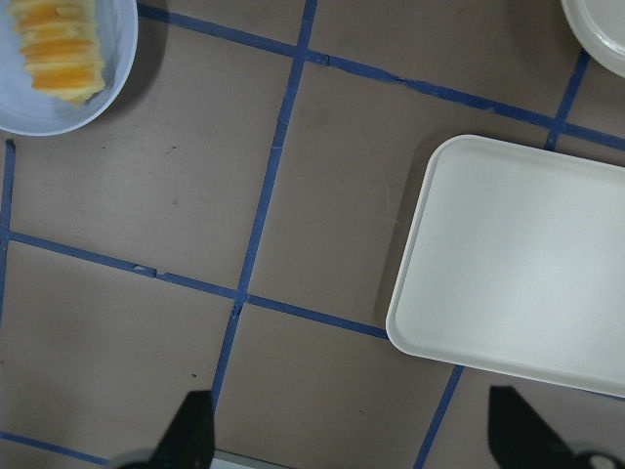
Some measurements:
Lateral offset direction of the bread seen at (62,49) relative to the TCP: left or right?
Left

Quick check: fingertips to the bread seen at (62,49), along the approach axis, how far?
Approximately 0.224 m

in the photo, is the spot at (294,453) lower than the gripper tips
Yes

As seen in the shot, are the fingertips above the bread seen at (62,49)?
No

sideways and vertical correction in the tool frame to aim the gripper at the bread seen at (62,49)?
0.215 m left, then 0.183 m up

